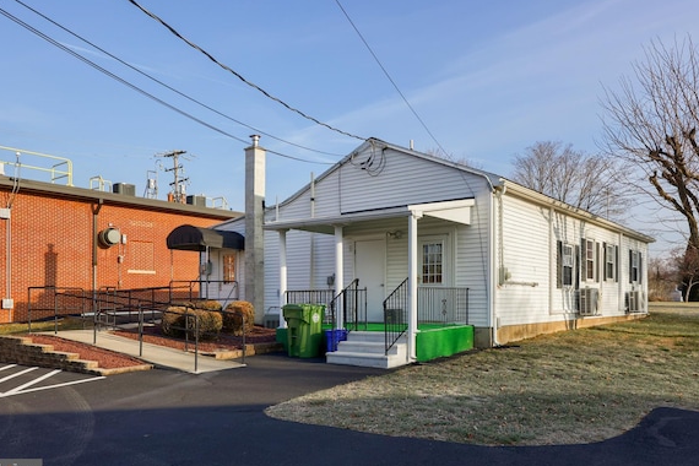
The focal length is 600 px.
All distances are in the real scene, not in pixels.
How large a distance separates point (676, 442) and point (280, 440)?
4057 mm

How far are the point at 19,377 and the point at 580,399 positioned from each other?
9.47m

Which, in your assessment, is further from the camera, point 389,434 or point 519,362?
point 519,362

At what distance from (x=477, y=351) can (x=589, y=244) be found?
351 inches

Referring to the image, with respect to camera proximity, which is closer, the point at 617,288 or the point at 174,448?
the point at 174,448

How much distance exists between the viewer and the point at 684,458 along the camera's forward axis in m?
5.63

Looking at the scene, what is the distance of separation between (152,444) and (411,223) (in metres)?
6.77

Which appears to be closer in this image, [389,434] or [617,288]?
[389,434]

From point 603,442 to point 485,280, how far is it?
294 inches

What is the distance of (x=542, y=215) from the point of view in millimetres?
16338

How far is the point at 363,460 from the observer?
18.4ft

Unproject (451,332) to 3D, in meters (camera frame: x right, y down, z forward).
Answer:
(2.15, 2.10, 12.70)

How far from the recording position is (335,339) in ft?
40.9

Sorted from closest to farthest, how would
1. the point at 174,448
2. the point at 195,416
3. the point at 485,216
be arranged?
the point at 174,448 → the point at 195,416 → the point at 485,216

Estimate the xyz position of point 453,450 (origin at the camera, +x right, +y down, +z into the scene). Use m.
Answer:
(1.00, 2.09, 5.84)

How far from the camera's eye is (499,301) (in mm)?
13740

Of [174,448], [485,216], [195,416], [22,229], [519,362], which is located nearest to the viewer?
[174,448]

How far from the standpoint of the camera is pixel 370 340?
12170 mm

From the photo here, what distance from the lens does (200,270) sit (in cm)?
2016

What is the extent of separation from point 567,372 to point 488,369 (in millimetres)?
1297

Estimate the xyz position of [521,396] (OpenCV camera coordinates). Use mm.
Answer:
(2336, 2219, 8218)

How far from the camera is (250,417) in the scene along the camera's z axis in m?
7.55

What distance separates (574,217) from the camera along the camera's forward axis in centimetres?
1865
